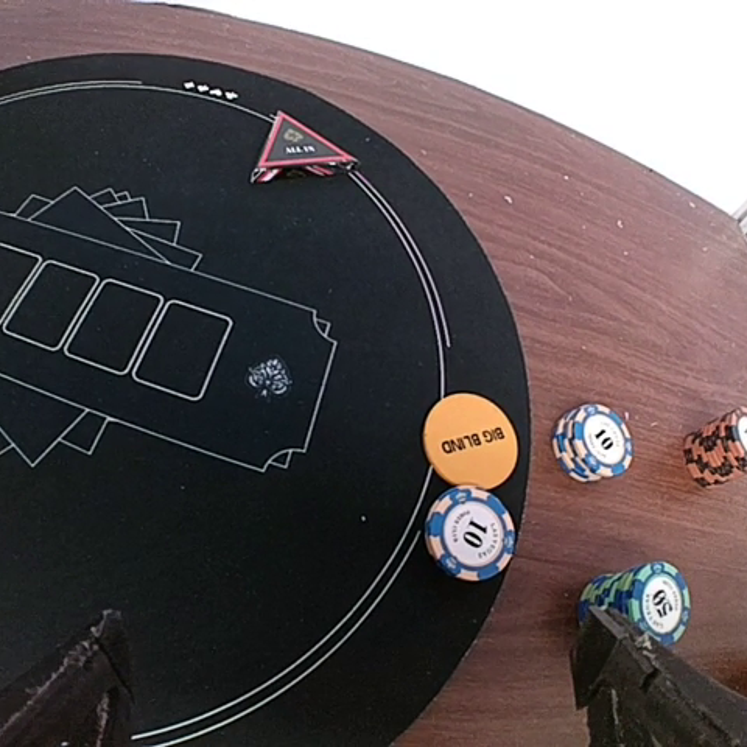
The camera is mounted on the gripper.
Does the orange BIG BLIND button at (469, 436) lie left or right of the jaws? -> right
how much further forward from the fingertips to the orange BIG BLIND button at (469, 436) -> 0.147 m
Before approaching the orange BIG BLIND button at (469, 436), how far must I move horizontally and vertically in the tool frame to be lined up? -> 0.053 m right and 0.039 m down
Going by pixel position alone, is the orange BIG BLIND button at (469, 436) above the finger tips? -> yes
